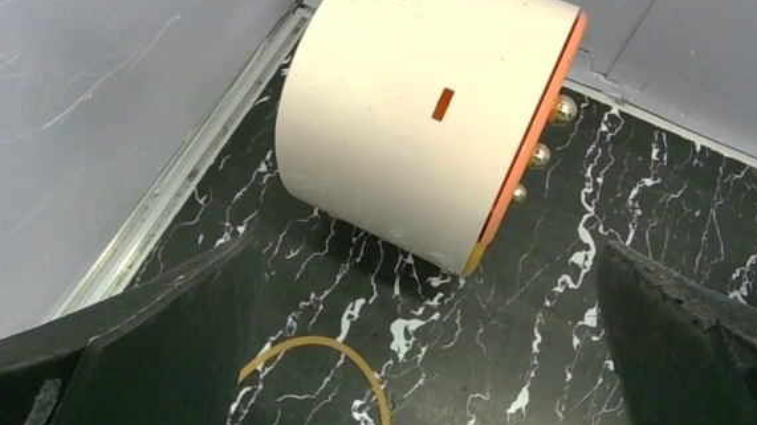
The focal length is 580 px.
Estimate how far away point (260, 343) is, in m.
0.531
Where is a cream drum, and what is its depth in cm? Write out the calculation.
Location: (414, 110)
Edge pixels: (300, 45), (533, 149)
Span in pixels = √((533 - 300)² + (149 - 45)²) = 255 px
Physical span ≈ 17.3 cm
Depth = focal length · physical span / span in pixels = 580 · 17.3 / 255 = 39.3 cm
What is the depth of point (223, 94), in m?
0.659
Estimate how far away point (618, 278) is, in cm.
13.4
